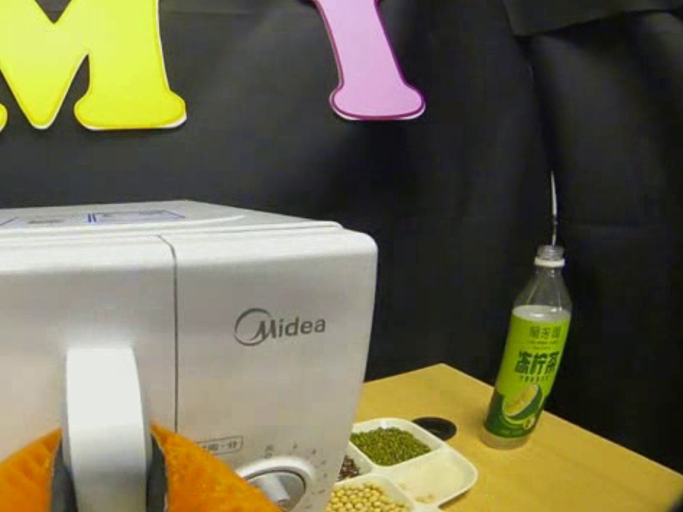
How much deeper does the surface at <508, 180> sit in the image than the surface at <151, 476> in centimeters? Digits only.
72.7
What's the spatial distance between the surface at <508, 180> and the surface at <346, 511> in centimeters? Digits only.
69.8
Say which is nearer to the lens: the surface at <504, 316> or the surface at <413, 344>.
surface at <413, 344>
